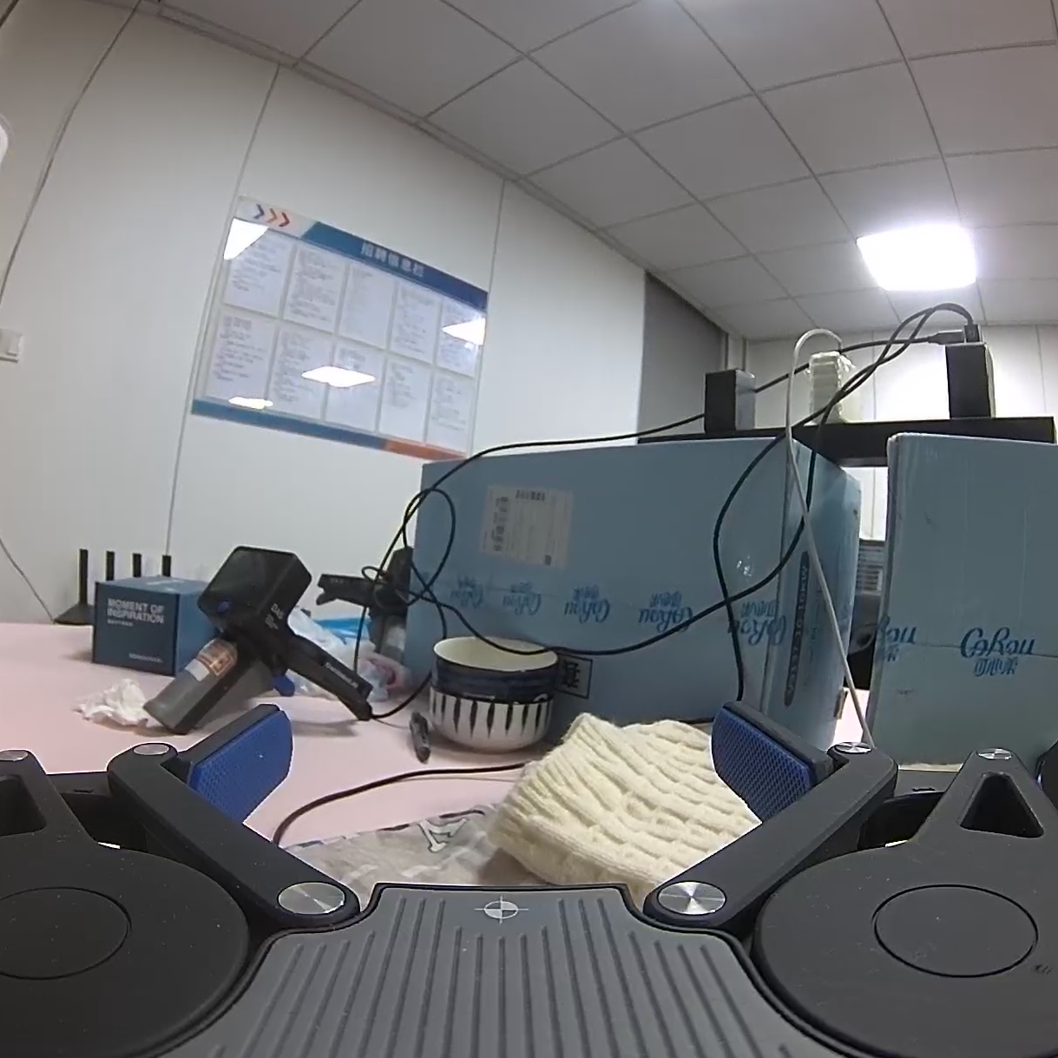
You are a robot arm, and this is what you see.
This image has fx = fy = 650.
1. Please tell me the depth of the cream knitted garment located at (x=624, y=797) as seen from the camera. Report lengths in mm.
Somewhere near 299 millimetres.
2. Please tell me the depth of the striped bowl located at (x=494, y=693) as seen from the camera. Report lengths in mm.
Somewhere near 517 millimetres.
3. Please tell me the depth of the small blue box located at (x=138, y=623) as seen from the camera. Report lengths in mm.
Somewhere near 615 millimetres.
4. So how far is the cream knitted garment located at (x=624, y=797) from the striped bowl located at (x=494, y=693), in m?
My estimate is 0.229 metres.
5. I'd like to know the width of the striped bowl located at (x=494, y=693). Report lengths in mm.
Maybe 107 millimetres.
